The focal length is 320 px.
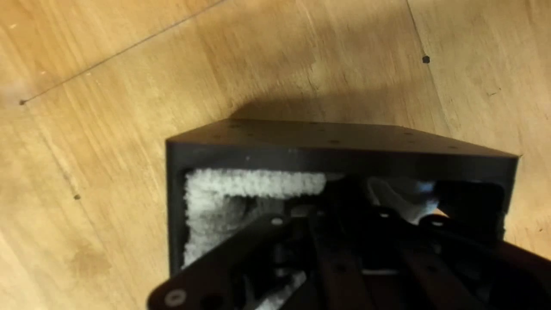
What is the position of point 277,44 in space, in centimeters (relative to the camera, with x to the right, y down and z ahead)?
(0.0, -8.5, 23.7)

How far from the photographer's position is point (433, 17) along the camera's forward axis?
230 millimetres

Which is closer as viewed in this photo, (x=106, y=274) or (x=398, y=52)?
(x=398, y=52)

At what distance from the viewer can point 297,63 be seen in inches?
9.43

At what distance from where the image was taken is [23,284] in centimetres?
28.7

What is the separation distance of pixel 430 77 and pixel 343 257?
0.196 m

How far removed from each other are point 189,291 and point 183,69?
19.5 cm

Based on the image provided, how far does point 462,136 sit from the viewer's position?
9.69 inches

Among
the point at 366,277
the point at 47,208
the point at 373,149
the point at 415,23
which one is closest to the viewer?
the point at 366,277

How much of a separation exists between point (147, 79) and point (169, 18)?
4.8cm

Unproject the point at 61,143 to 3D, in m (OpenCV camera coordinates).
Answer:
(-0.176, -0.011, 0.259)

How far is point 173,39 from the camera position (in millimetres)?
239

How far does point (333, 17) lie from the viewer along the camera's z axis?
232 millimetres

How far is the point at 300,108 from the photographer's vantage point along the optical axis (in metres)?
0.246

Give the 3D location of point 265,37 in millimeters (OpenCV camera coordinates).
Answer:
(-8, -90, 237)

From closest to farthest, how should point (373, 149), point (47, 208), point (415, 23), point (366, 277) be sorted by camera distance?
point (366, 277)
point (373, 149)
point (415, 23)
point (47, 208)

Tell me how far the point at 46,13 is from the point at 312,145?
0.245 m

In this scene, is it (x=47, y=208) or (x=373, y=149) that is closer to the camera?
(x=373, y=149)

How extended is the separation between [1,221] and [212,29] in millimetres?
247

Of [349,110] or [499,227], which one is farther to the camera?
[349,110]

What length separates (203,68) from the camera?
9.56 inches

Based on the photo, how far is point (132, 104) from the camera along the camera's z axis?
0.250 metres

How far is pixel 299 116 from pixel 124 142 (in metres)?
0.143
